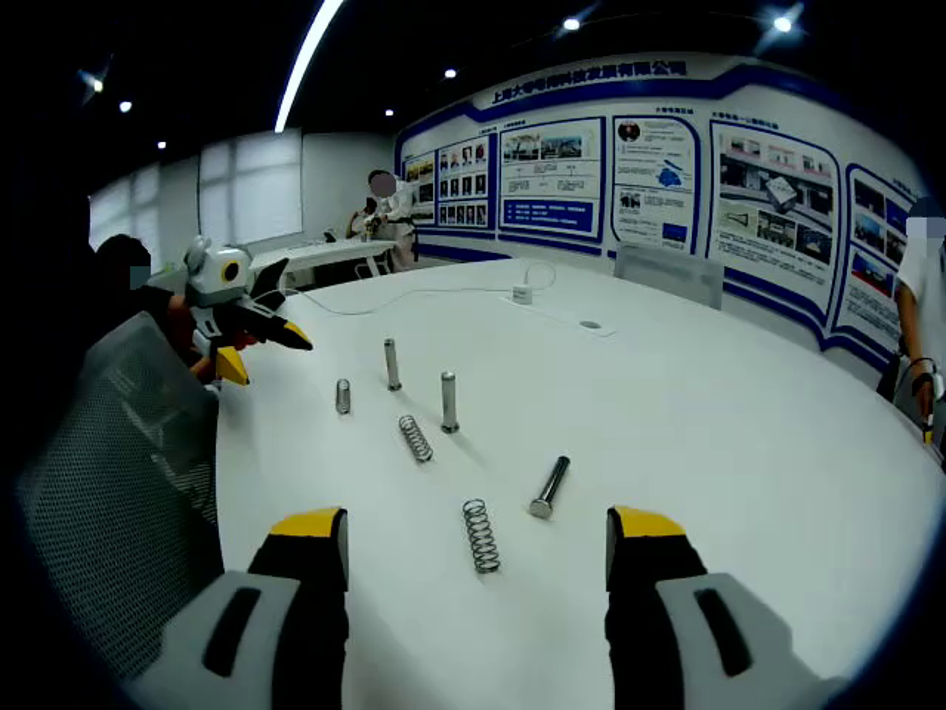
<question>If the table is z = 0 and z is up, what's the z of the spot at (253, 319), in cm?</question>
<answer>9.3 cm.</answer>
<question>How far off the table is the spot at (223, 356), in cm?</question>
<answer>8.5 cm.</answer>
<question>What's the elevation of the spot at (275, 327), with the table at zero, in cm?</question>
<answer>8.0 cm.</answer>
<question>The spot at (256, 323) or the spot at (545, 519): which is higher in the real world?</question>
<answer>The spot at (256, 323).</answer>
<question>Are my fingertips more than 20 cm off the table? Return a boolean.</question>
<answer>False.</answer>
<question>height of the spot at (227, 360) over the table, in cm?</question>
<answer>8.2 cm.</answer>
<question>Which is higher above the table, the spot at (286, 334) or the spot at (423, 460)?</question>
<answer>The spot at (286, 334).</answer>
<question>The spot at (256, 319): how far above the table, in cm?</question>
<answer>9.2 cm.</answer>
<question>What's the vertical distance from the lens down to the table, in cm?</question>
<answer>18.4 cm.</answer>
